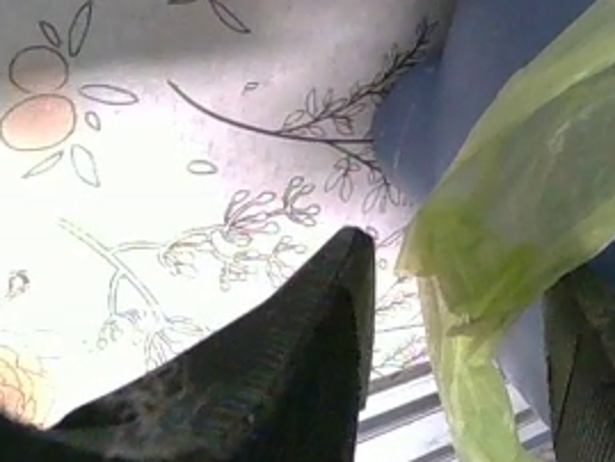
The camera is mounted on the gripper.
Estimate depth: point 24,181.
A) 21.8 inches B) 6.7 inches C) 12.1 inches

B

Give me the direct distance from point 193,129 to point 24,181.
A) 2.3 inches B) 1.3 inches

B

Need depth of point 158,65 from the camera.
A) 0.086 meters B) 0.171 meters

B

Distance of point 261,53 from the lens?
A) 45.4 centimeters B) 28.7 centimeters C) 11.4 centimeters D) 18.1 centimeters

D

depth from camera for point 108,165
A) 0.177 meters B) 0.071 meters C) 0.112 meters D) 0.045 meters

A

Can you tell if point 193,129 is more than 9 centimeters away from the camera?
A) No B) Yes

B

